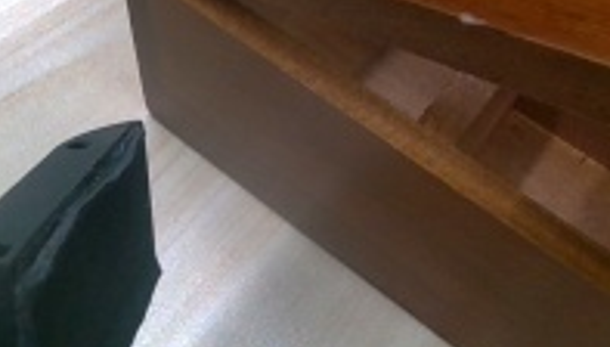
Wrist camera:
Measure point (441, 240) to point (351, 333), straight line. I need it in m. Roughly is fine.
0.04 metres

Depth reading at the box wall at (339, 196) in m? Roughly is fine.
0.14 metres

At what distance from the camera does point (162, 29) appear in m? Roughly is fine.
0.13 metres

Compute the depth of point (373, 329) in camera coordinates. I need it in m. Roughly is fine.
0.15 metres

Report the point-to-point distance between the box wall at (339, 196) and point (388, 20). I need it in m. Roughly is fine.
0.06 metres

how far between point (571, 26) and point (162, 29)
I need it in m. Roughly is fine.
0.08 metres

Need depth of point (388, 20) from the camera. I need it in m. Roughly is fine.
0.09 metres

I need to know: is point (441, 240) nearer the camera than point (351, 333) is?
yes

